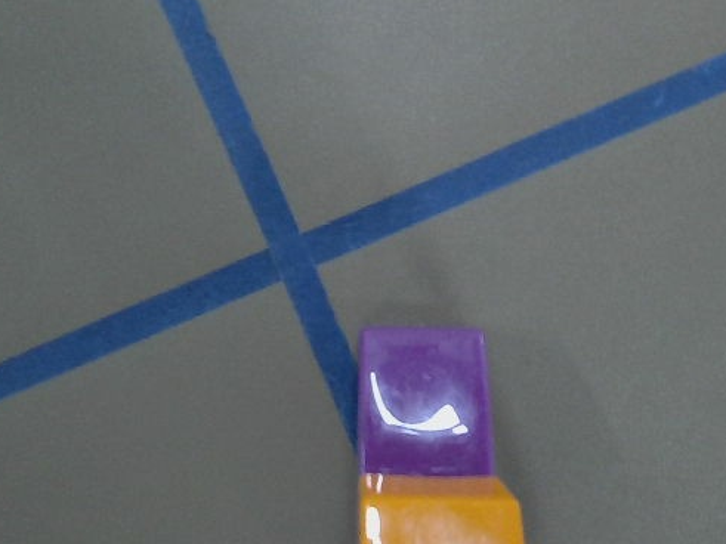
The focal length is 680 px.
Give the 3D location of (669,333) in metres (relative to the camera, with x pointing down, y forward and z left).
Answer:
(0.017, 0.190, -0.084)

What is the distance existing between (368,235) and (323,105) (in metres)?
0.039

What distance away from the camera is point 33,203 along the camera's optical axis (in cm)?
19.2

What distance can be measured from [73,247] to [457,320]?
11.1 centimetres

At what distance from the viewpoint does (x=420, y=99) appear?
19.3cm

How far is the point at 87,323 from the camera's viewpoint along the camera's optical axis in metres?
0.191

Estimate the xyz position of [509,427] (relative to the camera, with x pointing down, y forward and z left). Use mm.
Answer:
(43, 189, -40)

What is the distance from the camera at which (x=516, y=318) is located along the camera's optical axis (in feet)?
0.625

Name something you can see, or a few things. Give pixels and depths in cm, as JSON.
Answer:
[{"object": "purple brick", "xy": [423, 401], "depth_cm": 17.1}]

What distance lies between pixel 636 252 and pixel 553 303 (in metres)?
0.027

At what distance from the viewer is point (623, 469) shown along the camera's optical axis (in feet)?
0.620

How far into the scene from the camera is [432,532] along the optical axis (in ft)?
0.478

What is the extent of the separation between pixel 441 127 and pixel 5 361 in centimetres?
14.0

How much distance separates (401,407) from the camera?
17.1cm

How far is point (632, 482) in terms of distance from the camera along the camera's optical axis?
189mm
